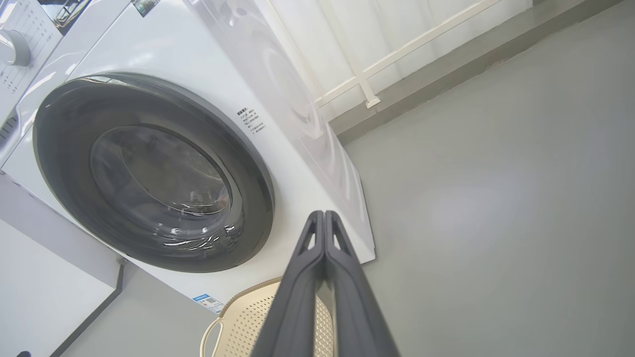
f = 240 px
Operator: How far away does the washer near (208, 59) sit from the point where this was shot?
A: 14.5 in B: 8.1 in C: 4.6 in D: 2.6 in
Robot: A
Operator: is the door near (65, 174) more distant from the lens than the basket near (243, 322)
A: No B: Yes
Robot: A
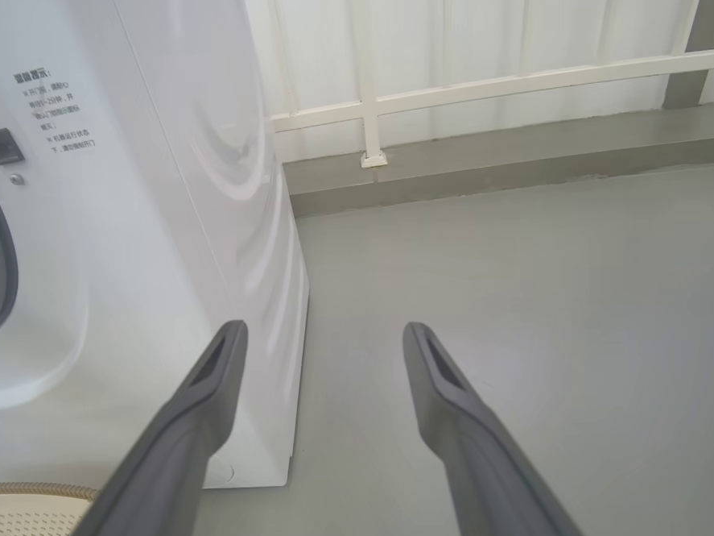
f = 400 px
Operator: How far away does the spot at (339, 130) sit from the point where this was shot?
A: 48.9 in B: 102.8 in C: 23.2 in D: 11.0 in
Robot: A
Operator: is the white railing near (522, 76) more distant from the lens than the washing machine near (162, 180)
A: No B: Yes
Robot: B
